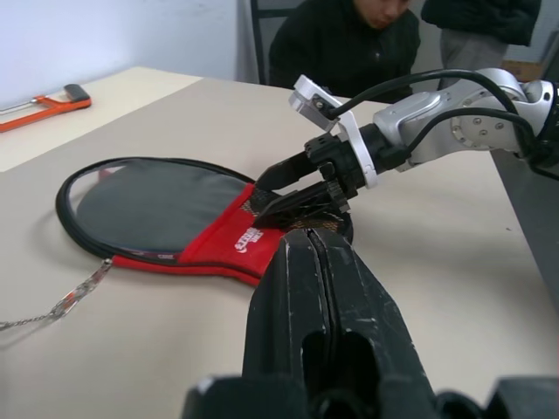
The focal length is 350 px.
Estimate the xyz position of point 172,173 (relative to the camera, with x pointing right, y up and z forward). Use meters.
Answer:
(-0.127, 0.047, 0.414)

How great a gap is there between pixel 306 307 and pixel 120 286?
26.2 cm

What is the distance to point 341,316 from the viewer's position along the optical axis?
2.41 inches

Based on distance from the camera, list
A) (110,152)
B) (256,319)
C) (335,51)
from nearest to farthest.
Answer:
(256,319) < (110,152) < (335,51)

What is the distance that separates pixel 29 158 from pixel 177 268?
1.063 ft

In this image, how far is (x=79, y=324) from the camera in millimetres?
252

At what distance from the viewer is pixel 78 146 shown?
493 millimetres

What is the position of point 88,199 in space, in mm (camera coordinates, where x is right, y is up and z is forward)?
(-200, 14, 361)

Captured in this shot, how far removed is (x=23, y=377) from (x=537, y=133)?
40.9 cm

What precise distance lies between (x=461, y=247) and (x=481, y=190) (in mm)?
140

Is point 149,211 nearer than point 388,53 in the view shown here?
Yes

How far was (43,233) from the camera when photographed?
33.3 cm

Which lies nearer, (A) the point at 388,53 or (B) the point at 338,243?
(B) the point at 338,243

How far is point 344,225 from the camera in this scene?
1.083ft

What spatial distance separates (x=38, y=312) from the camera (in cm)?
25.9

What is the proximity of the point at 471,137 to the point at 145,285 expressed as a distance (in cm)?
29.9

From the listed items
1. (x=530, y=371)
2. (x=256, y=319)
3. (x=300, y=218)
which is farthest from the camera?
(x=300, y=218)

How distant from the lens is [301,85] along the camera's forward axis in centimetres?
27.9

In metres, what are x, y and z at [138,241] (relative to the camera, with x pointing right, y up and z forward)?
(-0.128, -0.026, 0.315)

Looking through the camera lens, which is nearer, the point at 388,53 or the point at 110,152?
the point at 110,152

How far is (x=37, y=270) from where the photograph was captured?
29.4 cm

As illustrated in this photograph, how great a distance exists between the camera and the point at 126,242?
0.31 m

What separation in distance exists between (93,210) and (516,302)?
39.8cm
